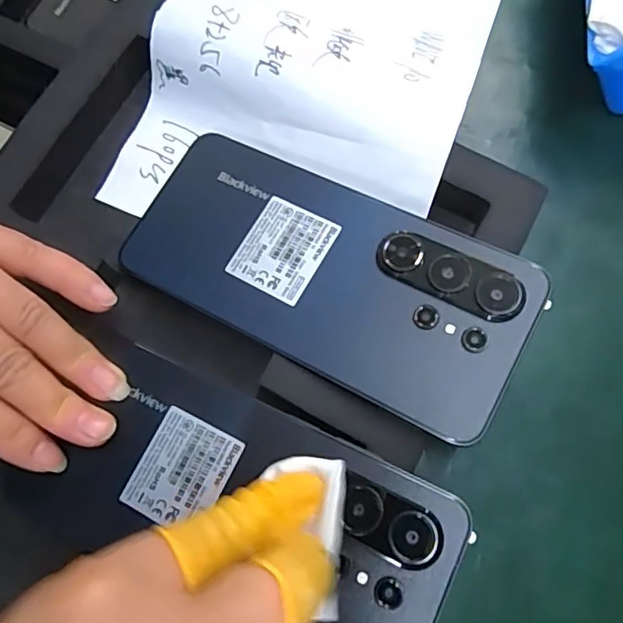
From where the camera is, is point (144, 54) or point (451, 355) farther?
point (144, 54)

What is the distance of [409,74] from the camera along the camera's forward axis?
0.791 ft

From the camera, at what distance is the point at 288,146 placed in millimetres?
253

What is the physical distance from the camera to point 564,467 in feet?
0.78

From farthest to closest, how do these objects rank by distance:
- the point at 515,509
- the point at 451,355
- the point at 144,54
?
the point at 144,54, the point at 515,509, the point at 451,355

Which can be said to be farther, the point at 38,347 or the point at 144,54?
the point at 144,54

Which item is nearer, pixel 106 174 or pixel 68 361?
pixel 68 361

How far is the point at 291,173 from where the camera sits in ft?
0.80

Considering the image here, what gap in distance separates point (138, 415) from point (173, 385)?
18 millimetres

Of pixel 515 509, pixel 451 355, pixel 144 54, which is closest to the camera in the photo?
pixel 451 355

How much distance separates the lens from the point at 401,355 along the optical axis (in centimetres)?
21.1

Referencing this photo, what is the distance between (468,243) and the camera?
21.9 cm

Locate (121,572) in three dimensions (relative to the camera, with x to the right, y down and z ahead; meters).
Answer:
(-0.048, 0.066, 0.139)

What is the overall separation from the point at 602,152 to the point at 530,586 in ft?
0.68

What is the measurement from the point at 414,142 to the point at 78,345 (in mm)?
163

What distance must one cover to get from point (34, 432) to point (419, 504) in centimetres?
14.5

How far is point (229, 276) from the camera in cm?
23.2

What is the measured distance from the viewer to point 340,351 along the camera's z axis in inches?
8.44

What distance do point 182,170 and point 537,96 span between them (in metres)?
0.19

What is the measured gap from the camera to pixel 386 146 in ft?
0.79

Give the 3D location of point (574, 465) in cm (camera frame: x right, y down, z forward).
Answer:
(11.4, 6.7, 23.9)

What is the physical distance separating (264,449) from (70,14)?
1.228 feet

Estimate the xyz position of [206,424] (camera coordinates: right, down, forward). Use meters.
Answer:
(-0.041, 0.044, 0.214)
